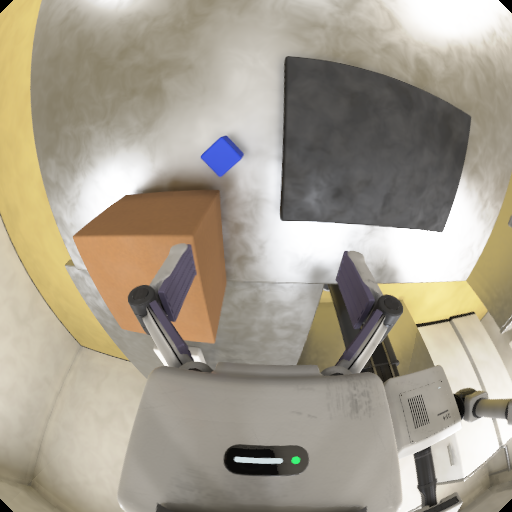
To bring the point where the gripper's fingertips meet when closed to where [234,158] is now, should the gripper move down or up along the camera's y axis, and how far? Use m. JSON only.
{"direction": "up", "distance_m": 0.157}

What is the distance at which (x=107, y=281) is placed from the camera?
0.30 meters

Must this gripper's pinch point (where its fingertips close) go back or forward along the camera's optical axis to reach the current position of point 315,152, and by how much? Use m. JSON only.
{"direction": "forward", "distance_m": 0.179}

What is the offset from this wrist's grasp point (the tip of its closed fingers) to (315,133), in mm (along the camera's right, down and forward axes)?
(89, -203, 160)

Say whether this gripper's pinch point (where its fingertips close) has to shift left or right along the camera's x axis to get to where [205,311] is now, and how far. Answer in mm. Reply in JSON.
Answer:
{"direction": "left", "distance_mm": 88}

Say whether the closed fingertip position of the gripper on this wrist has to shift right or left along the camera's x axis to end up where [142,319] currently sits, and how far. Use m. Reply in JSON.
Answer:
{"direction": "left", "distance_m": 0.063}

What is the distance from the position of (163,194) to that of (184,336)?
279 mm

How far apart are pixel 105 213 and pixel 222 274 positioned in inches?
10.80

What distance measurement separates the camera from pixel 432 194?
0.33 meters

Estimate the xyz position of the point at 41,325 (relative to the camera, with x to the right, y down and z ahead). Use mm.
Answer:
(-3521, 1141, 2072)

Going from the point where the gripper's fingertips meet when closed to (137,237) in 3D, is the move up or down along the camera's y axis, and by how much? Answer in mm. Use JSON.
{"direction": "up", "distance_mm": 28}

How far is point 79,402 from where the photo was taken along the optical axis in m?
2.07

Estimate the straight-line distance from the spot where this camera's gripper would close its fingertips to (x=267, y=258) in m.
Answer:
0.35

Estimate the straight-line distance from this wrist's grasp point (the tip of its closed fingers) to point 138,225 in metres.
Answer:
0.23

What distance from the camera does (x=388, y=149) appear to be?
0.30 metres

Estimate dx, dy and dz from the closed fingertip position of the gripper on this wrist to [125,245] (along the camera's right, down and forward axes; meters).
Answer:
(-0.188, -0.018, 0.119)

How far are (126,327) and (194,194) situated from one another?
1.026 feet

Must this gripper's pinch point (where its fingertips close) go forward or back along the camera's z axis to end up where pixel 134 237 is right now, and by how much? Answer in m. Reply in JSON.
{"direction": "forward", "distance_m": 0.112}

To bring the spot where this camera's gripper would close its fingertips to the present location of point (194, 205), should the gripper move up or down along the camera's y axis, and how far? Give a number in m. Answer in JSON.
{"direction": "up", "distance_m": 0.084}

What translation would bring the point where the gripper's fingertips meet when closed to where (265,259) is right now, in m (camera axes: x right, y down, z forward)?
(0.014, 0.004, 0.348)
